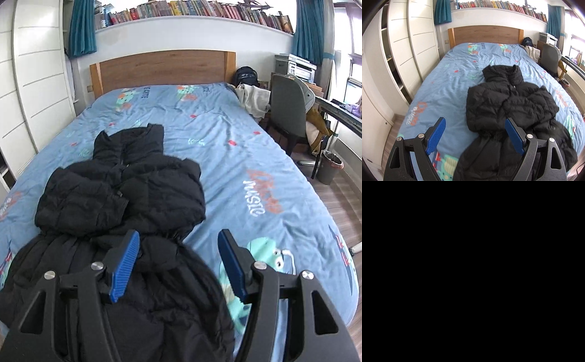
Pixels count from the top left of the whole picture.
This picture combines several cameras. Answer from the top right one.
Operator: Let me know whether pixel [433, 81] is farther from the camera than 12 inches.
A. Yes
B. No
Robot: A
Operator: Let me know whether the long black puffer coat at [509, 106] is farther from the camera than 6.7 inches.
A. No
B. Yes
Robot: B
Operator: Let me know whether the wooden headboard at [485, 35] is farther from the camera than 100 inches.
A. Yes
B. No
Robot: B
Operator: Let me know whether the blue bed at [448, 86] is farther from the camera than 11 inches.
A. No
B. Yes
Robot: B
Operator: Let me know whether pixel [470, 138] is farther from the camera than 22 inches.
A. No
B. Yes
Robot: A
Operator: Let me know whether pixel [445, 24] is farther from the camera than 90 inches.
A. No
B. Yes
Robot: A
